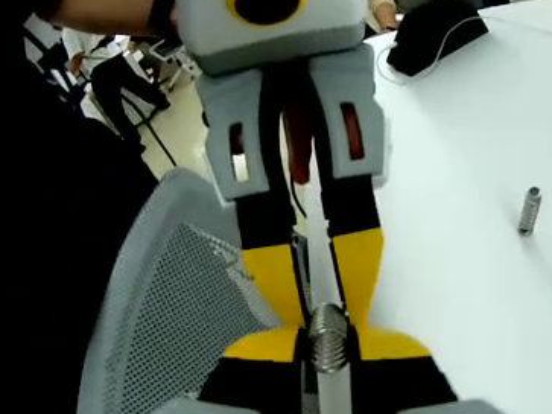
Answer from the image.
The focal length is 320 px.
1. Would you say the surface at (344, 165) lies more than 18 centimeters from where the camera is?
no
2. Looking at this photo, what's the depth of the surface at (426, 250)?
27.9 centimeters
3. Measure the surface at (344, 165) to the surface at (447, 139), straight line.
29.4 centimeters
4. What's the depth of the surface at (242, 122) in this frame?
13.7 centimeters
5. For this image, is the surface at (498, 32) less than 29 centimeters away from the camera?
no
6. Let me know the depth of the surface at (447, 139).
34.7 centimeters
